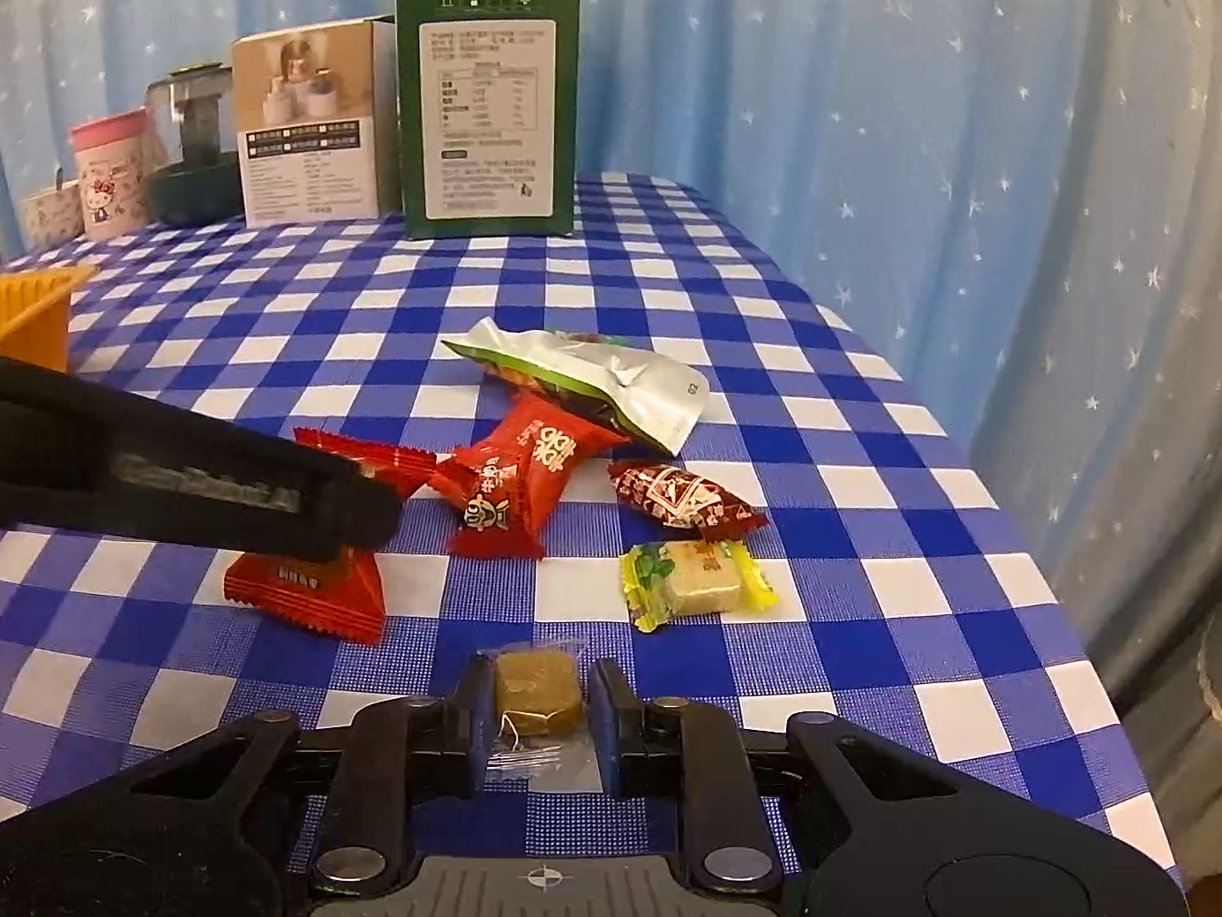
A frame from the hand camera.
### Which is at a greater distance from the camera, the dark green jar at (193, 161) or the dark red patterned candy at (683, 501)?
dark green jar

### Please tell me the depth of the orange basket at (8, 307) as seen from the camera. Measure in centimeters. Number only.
28.8

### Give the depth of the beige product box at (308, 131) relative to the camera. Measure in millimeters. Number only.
475

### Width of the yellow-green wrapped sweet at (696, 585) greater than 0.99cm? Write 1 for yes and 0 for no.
1

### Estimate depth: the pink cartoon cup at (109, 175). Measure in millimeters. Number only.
524

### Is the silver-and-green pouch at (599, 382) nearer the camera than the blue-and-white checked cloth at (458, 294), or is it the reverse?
silver-and-green pouch

